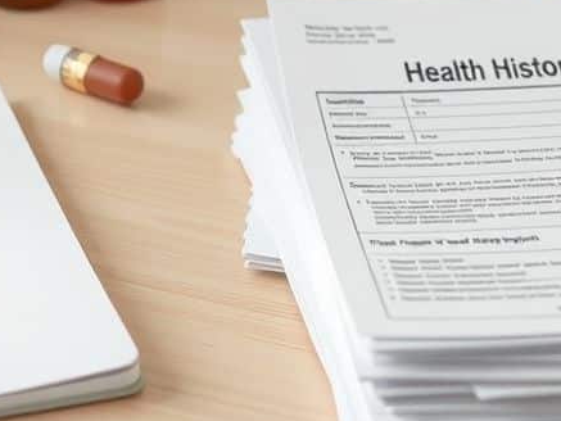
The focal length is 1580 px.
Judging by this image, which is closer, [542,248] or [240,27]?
[542,248]

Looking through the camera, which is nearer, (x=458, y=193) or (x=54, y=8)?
(x=458, y=193)

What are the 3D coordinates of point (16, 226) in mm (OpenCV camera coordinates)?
(-126, 8, 747)

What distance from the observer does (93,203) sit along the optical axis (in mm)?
786

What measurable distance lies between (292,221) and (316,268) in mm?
45

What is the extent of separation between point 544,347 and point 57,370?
20cm

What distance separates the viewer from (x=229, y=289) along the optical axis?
0.74m

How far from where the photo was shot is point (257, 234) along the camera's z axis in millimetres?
757

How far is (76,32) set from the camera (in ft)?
3.02

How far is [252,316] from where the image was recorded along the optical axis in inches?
28.6

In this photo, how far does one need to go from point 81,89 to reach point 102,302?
199 millimetres

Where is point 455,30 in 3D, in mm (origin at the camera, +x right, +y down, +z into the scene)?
(87, -91, 809)

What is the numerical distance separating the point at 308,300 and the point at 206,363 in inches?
2.1

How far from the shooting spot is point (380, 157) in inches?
28.6

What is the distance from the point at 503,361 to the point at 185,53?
1.16ft

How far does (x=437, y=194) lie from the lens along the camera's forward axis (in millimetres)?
709

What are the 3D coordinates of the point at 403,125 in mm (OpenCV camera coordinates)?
(57, -40, 750)

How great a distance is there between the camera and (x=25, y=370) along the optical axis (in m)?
0.66

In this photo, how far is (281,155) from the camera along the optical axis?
738 mm

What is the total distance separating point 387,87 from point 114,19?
0.23 meters
